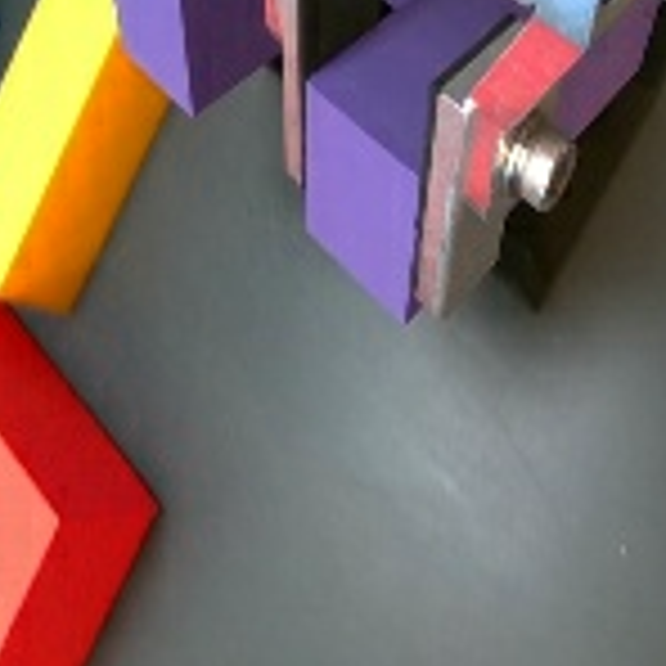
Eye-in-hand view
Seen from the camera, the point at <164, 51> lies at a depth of 18.8 cm.
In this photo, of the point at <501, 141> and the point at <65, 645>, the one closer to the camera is the point at <501, 141>.
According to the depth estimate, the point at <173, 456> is 26.1 cm from the camera.
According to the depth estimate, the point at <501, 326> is 21.9 cm from the camera.
